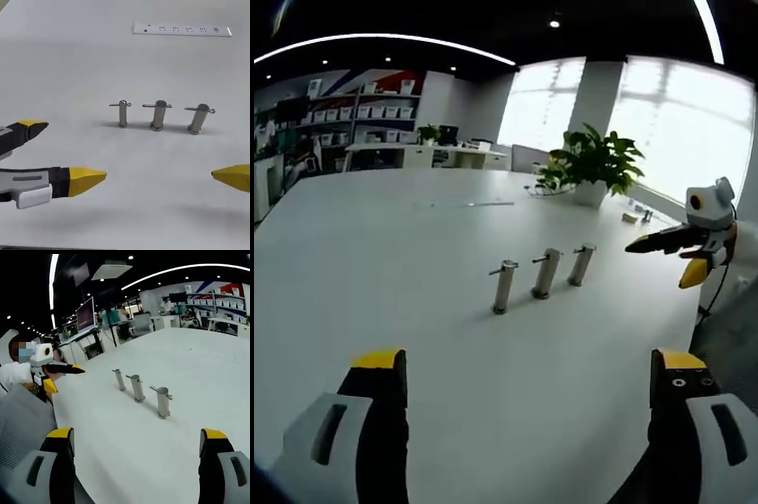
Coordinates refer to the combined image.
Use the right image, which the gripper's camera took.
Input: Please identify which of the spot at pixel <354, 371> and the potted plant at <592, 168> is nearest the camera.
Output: spot at pixel <354, 371>
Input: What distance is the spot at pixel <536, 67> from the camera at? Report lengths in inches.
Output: 119
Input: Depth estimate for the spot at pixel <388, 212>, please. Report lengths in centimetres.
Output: 44
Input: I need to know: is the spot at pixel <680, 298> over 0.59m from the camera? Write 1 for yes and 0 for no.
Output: 0
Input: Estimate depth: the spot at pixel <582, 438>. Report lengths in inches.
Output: 5
